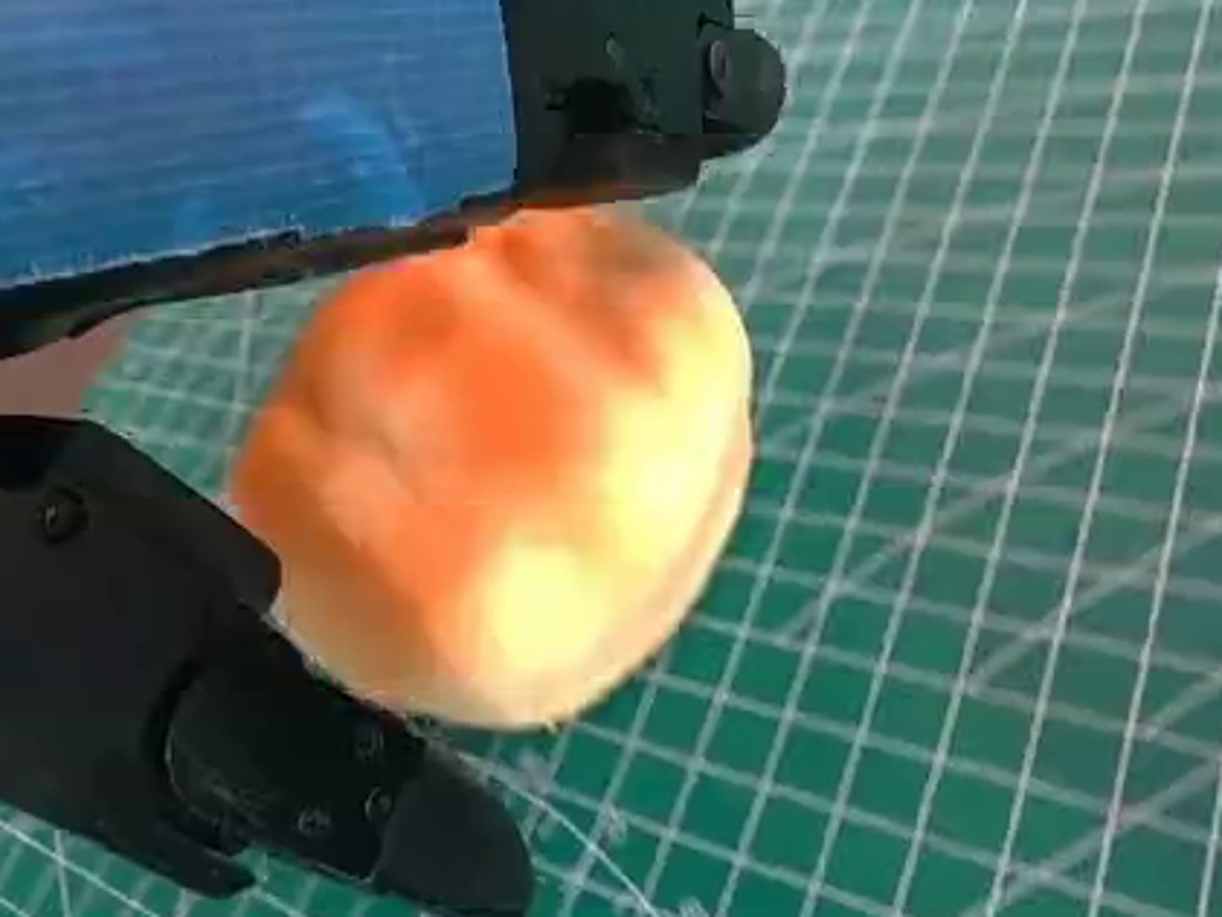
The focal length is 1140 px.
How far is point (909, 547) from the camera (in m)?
0.155
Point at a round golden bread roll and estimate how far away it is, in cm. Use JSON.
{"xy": [518, 457], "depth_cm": 13.8}
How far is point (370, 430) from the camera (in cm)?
14.5
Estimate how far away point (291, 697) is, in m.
0.095
